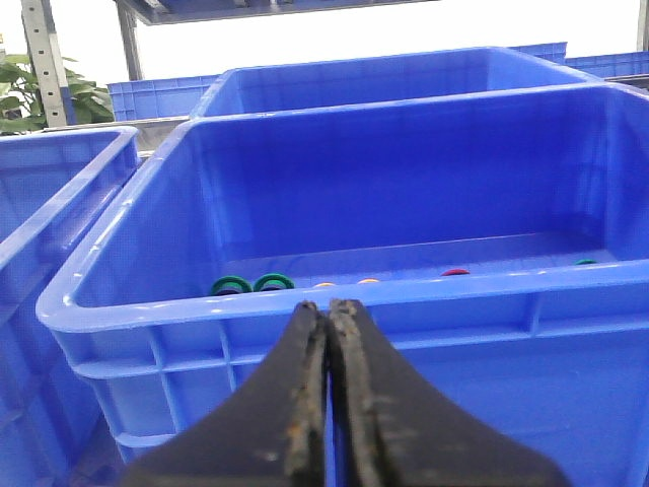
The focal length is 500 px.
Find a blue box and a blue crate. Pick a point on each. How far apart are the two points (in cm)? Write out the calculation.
Blue box: at (291, 86), depth: about 79.1 cm
Blue crate: at (44, 433), depth: about 28.8 cm
Gap in the image plane: about 35.2 cm
Depth gap = 79.1 - 28.8 = 50.3 cm
Distance = sqrt(gap in the image plane^2 + depth gap^2) = sqrt(35.2^2 + 50.3^2) = 61.4 cm
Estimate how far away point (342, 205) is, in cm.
52.4
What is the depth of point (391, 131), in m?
0.49
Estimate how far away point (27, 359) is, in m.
0.28
